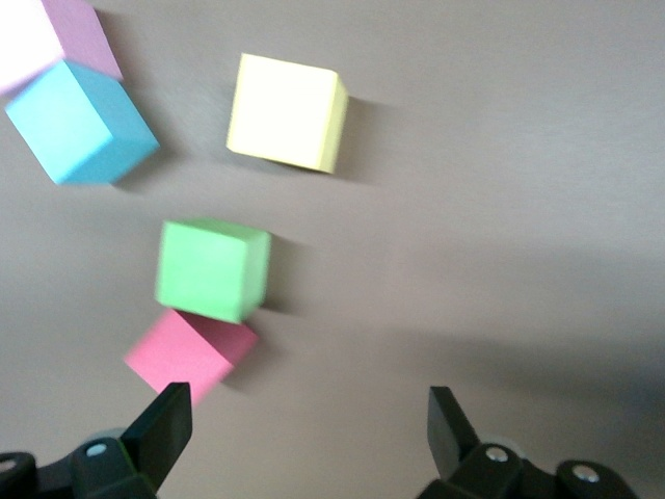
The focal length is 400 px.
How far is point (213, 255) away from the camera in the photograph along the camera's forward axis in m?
0.28

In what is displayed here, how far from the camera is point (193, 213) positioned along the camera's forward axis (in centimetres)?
33.7

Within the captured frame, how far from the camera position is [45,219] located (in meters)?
0.36

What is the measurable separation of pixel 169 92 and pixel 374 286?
228 mm

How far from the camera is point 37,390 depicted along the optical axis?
1.269 ft

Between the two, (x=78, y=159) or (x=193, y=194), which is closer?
(x=78, y=159)

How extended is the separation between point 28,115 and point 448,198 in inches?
12.09

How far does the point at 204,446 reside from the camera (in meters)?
0.37

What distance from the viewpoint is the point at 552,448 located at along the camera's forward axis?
0.33m

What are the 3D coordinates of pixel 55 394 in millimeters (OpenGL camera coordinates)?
(-270, -136, -385)

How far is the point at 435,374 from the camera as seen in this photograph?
0.33 m

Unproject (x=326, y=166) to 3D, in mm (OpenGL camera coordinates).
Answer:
(-6, 62, -287)

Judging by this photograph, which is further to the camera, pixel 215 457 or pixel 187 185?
pixel 215 457

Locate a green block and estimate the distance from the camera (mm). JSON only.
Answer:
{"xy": [213, 268], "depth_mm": 277}

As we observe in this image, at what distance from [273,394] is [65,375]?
0.20 m

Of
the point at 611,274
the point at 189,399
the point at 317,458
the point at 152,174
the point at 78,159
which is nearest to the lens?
the point at 189,399

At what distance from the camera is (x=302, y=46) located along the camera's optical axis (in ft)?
0.99

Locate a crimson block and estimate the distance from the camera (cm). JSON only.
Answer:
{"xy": [187, 353], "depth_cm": 29.2}

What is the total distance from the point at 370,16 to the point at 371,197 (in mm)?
132

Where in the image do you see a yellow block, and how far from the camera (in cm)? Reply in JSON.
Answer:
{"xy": [286, 112], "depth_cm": 25.0}
